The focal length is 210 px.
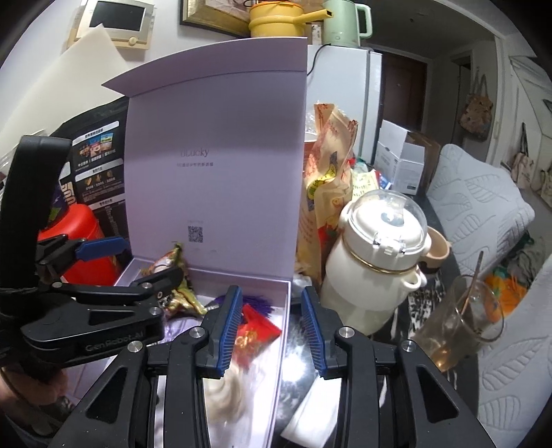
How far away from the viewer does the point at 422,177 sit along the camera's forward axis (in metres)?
0.599

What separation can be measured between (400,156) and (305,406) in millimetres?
592

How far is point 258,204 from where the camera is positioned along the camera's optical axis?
0.683 feet

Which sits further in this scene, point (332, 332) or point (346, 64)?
point (346, 64)

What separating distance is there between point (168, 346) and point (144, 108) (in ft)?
0.844

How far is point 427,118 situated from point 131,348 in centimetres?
382.3

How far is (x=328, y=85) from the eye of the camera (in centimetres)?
62.5

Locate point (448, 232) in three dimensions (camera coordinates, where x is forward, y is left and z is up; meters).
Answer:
(0.404, -0.450, 0.008)

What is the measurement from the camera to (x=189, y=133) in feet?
0.637

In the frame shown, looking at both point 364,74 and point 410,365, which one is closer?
point 410,365

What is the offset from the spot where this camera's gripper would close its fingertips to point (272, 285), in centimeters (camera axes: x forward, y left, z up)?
(10.7, 0.0, -2.0)

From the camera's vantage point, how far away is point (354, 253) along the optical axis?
0.566 ft

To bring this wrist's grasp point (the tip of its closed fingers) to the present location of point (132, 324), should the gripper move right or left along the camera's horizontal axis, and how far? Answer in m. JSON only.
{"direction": "left", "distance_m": 0.073}

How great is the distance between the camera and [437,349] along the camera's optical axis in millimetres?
149

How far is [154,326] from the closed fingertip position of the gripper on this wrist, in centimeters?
7.5

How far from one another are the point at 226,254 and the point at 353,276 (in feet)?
0.443

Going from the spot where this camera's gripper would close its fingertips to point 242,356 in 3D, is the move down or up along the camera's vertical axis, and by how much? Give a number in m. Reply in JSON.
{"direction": "down", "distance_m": 0.086}

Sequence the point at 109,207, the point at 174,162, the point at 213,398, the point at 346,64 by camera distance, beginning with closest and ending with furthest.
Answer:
the point at 213,398 < the point at 174,162 < the point at 109,207 < the point at 346,64

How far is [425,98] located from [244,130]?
371.3 cm

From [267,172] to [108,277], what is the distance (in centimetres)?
24.5

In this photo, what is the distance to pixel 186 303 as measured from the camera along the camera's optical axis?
220 mm

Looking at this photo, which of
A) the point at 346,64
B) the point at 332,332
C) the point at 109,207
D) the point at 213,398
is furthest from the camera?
the point at 346,64

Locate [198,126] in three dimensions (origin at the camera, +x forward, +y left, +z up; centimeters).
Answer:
(19.1, 7.5, 11.3)

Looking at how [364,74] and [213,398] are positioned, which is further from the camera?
[364,74]

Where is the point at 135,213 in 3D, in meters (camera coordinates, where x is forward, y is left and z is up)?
(0.233, 0.175, 0.028)

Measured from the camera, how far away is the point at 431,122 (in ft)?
7.234

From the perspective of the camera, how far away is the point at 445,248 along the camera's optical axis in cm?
24.3
